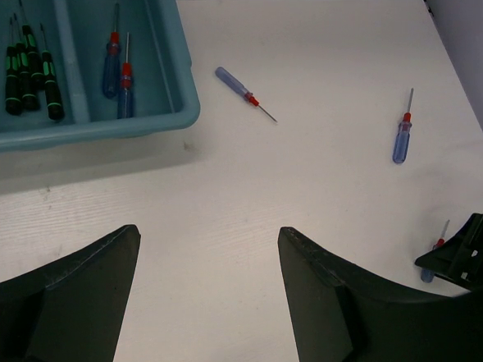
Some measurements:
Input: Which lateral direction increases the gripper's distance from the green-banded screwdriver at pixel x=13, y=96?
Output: right
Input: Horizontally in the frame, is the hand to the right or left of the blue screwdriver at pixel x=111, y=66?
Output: right
